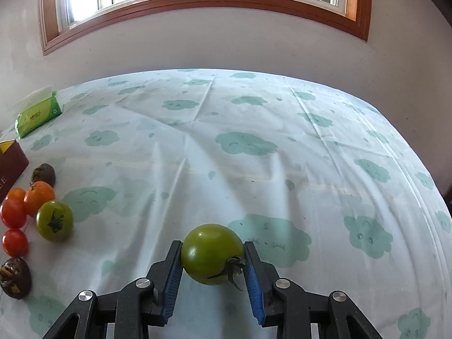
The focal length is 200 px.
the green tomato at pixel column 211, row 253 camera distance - 97 millimetres
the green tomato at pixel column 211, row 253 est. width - 35 millimetres
